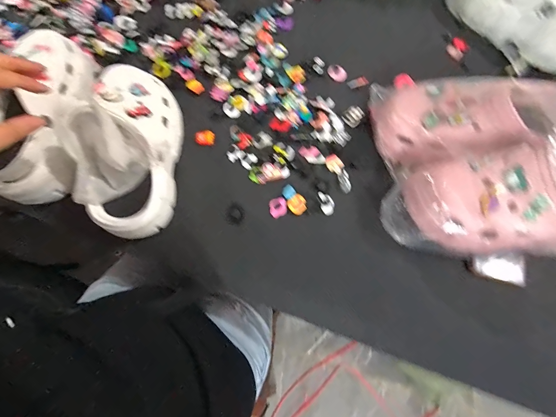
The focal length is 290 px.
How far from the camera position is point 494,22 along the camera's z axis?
493mm

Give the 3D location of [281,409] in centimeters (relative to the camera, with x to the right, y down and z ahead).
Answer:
(1.1, 69.5, 98.5)

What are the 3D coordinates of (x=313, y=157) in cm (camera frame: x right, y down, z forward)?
(5.5, -7.7, 43.4)

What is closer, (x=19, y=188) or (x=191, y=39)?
(x=19, y=188)

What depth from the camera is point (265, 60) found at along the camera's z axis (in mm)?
502

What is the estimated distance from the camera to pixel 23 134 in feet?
0.919

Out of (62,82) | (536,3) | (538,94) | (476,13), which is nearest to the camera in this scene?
(538,94)

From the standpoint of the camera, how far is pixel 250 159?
0.435 metres

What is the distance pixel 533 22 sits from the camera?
17.87 inches

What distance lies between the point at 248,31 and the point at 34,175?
15.91 inches

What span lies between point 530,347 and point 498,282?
79 millimetres

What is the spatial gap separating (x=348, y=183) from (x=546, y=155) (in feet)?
0.700

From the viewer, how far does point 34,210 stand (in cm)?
38.9

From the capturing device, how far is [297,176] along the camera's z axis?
0.430 metres

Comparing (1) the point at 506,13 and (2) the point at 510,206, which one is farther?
(1) the point at 506,13

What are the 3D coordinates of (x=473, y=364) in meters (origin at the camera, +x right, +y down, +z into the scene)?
(0.237, 0.188, 0.345)

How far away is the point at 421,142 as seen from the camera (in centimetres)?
37.9

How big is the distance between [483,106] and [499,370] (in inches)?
12.52

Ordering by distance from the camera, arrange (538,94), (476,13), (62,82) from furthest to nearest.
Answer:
(476,13), (62,82), (538,94)

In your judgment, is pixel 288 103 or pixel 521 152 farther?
pixel 288 103

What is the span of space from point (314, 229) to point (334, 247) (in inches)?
1.75

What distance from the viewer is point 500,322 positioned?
14.10 inches

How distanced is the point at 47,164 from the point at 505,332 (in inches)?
24.35
